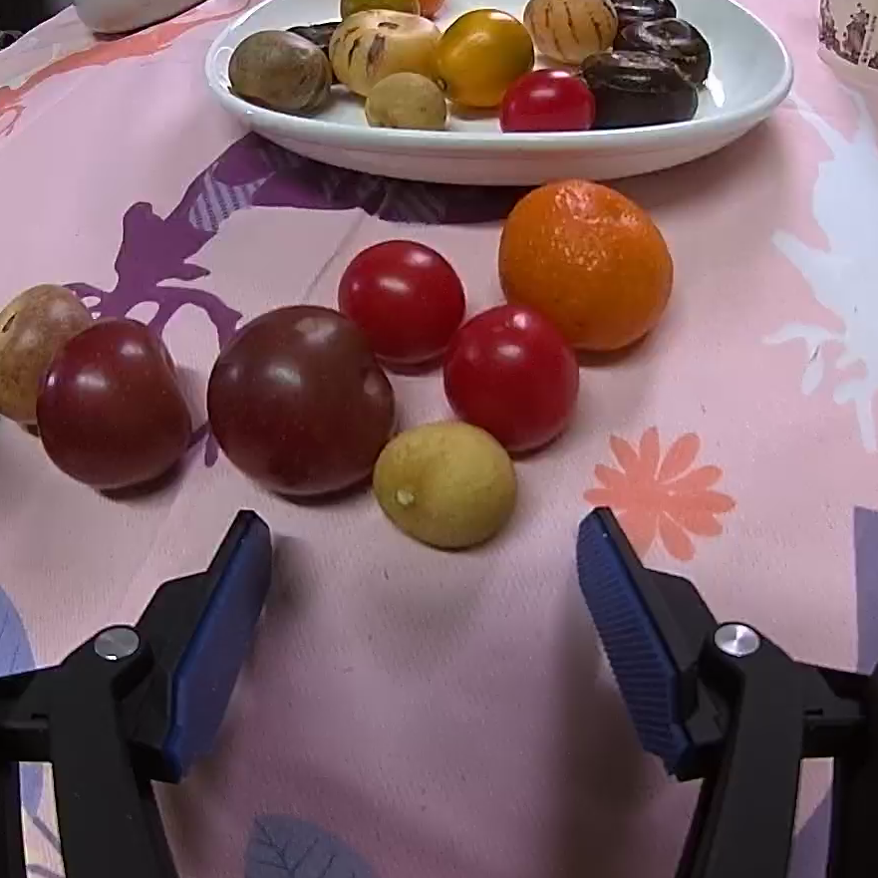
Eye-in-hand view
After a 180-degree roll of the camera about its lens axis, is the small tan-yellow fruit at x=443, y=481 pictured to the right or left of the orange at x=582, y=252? right
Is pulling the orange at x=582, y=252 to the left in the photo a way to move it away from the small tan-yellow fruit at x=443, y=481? no
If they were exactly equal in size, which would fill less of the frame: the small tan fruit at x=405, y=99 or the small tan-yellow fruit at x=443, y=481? the small tan fruit
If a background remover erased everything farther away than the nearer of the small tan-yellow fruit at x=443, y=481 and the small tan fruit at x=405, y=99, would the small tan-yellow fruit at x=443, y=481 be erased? no
